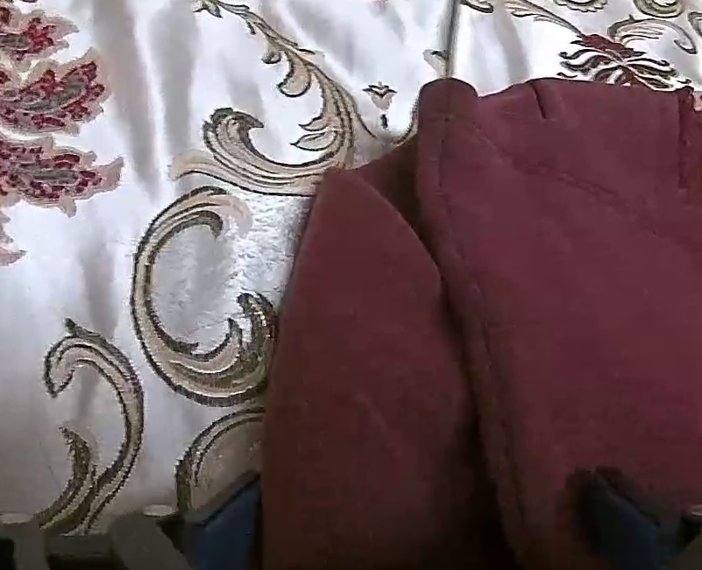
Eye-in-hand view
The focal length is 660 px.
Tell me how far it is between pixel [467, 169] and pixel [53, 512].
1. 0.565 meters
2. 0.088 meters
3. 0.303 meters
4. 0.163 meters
4
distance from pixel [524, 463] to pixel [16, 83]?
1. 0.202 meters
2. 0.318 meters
1
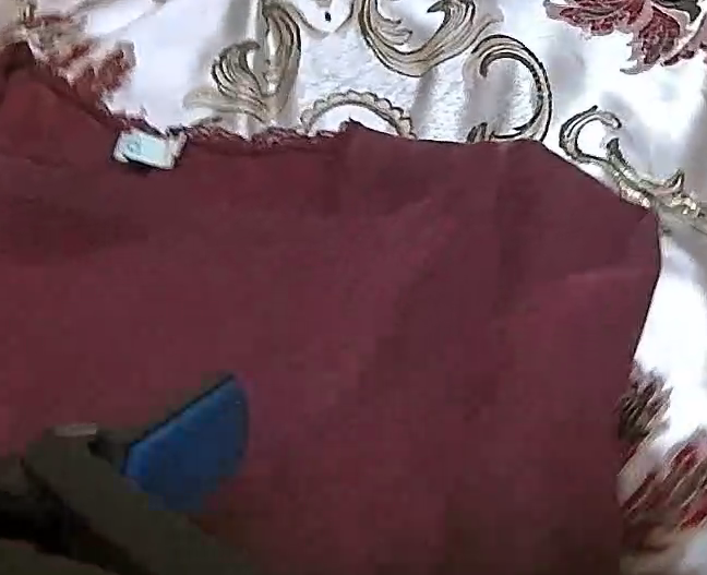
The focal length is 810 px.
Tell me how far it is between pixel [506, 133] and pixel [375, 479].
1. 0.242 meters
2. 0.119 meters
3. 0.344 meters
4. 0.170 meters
4
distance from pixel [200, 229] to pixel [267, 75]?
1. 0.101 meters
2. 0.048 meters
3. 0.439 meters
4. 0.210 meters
1
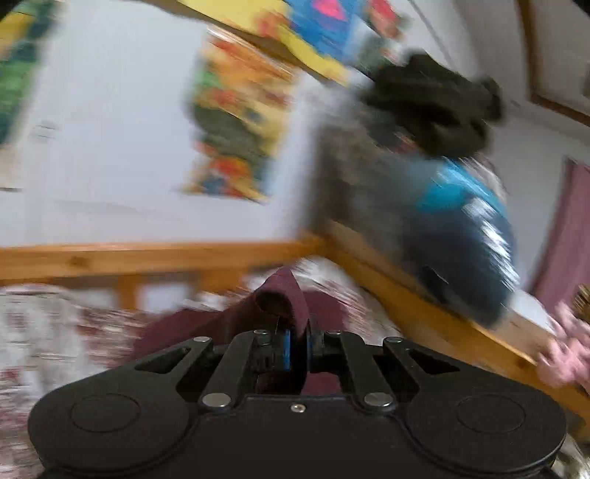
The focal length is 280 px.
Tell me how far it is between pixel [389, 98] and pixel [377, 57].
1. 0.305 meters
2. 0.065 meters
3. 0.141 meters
1
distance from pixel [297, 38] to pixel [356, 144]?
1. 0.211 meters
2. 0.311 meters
2
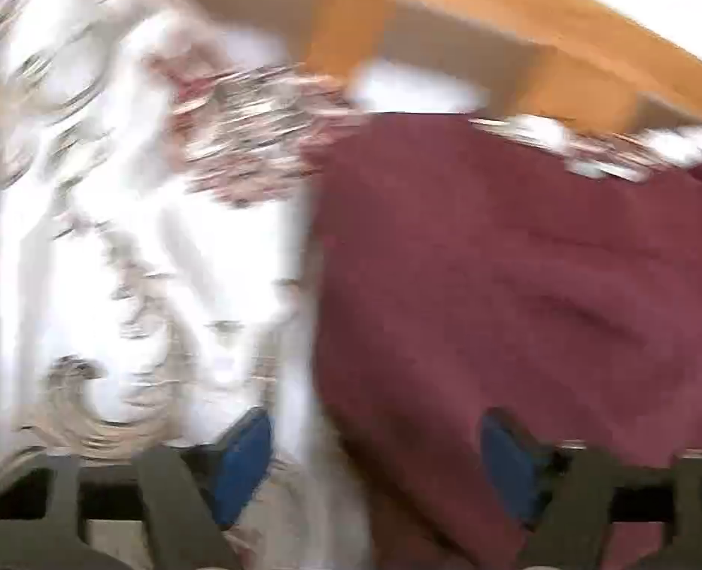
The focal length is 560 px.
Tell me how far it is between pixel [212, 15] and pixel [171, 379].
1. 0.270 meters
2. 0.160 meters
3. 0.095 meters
1
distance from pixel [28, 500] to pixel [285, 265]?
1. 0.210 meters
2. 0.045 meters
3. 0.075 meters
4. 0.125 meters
1
